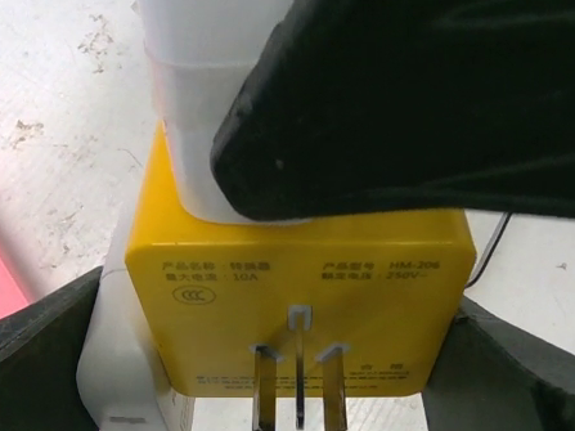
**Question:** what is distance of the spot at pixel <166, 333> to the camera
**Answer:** About 10.9 centimeters.

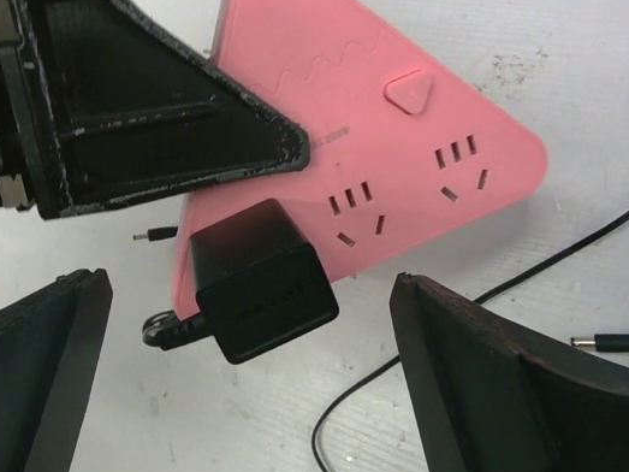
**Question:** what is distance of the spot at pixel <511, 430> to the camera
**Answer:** About 8.5 centimeters.

